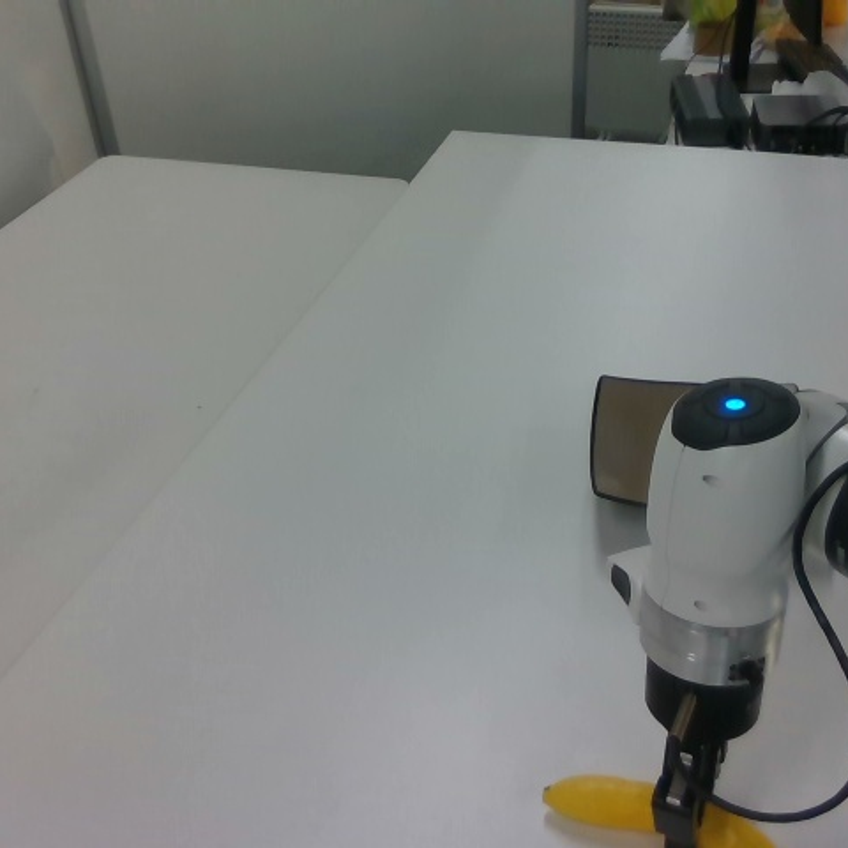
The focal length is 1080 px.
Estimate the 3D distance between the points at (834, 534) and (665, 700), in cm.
15.6
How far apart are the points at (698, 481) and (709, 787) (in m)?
0.249
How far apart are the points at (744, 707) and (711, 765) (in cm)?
6.2
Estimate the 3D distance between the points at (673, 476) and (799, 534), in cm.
10.6
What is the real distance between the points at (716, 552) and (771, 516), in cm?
3.6
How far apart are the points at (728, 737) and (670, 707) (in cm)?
4.2
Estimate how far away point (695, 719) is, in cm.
69.0
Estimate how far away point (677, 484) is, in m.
0.617
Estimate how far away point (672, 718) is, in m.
0.699
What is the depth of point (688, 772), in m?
0.708
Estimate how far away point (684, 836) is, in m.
0.716
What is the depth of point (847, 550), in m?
0.627
